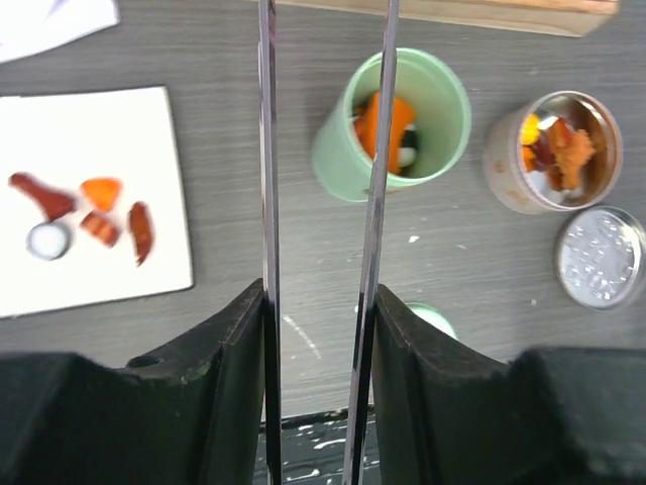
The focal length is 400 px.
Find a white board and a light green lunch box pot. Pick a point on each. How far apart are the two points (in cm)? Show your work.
White board: at (91, 132), depth ≈ 39.8 cm
Light green lunch box pot: at (338, 152), depth ≈ 34.8 cm
Difference across the image ≈ 25.1 cm
Depth difference = 39.8 - 34.8 = 5.0 cm
Total distance = √(difference across the image² + depth difference²) = √(25.1² + 5.0²) = 25.6 cm
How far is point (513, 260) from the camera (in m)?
0.50
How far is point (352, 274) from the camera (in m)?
0.46
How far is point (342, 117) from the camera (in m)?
0.31
